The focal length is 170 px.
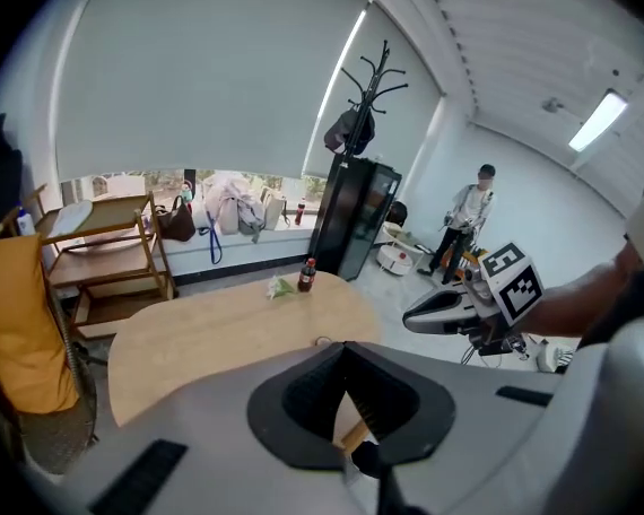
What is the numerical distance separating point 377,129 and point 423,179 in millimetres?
1180

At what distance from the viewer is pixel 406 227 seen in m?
2.650

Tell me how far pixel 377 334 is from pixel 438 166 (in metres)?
2.834

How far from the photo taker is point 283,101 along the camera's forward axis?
35.28 inches

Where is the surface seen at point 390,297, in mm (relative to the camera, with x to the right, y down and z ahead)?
(680, 408, 1600)

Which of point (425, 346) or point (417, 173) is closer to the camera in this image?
point (425, 346)

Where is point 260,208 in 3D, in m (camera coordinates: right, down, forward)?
(-0.429, -0.337, 1.134)

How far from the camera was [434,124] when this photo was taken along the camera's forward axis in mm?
1720

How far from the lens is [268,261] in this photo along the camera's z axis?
4.640 ft

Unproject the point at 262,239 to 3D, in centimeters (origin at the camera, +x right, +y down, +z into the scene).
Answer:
(-44.7, -13.0, 125.9)

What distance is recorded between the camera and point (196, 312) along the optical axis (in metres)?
0.517

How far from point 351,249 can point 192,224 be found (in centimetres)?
110.9

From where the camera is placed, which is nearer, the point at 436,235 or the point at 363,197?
the point at 363,197

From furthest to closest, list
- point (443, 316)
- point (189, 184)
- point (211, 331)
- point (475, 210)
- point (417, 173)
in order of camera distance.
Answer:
1. point (417, 173)
2. point (475, 210)
3. point (189, 184)
4. point (211, 331)
5. point (443, 316)

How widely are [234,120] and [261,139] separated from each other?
0.220 meters

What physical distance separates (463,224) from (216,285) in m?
2.513

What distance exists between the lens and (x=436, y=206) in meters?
2.687

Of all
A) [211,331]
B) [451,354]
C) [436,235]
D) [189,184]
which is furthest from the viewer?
[436,235]

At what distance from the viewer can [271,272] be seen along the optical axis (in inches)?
56.74

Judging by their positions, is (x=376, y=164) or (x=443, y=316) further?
(x=376, y=164)

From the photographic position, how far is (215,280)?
3.934ft

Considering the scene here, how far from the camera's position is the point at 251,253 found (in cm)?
127.3

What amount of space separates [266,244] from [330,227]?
0.525 m
